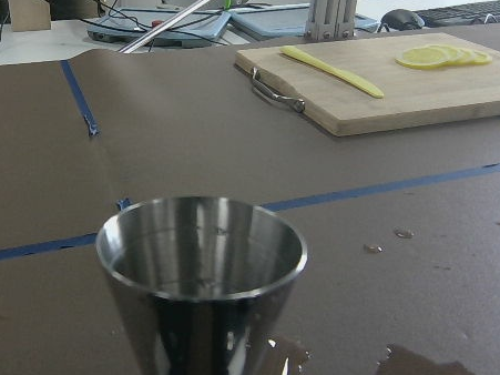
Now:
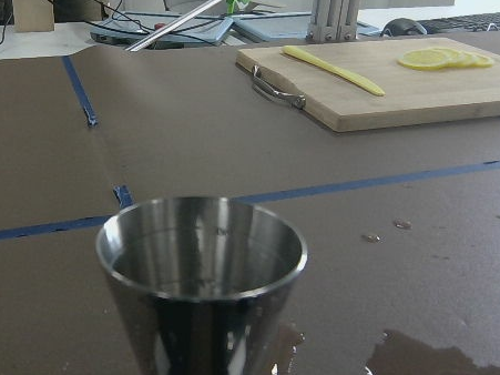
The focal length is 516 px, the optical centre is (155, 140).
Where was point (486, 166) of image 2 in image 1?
[485, 170]
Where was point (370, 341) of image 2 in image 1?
[374, 357]
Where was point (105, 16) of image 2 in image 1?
[102, 12]
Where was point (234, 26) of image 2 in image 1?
[231, 20]
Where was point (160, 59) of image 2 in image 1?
[158, 62]
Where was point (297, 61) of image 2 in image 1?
[296, 62]
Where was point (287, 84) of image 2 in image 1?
[286, 87]
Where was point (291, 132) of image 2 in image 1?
[291, 138]
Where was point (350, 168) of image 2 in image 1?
[351, 174]
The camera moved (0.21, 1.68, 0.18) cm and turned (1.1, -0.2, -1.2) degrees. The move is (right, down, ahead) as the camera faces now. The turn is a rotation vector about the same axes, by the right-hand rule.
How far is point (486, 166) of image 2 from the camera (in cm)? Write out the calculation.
Match in image 1: (485, 170)
Lens distortion: small
Without the rotation = (485, 170) rotated by (-1.1, 0.2, 1.2) degrees = (487, 187)
Shift in y = 187 - 166 = 21 px
Pixels from centre = 187 - 140 = 47 px
Depth = (focal length × move down - pixels from centre × move ahead) / shift = (516 × 1.68 - 47 × 0.18) / 21 = (866.88 - 8.46) / 21 = 858.42 / 21 = 40.9 cm
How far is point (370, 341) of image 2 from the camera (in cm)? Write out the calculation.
Match in image 1: (374, 357)
Lens distortion: small
Without the rotation = (374, 357) rotated by (-1.1, 0.2, 1.2) degrees = (373, 374)
Shift in y = 374 - 341 = 33 px
Pixels from centre = 374 - 140 = 234 px
Depth = (focal length × move down - pixels from centre × move ahead) / shift = (516 × 1.68 - 234 × 0.18) / 33 = (866.88 - 42.12) / 33 = 824.76 / 33 = 25.0 cm
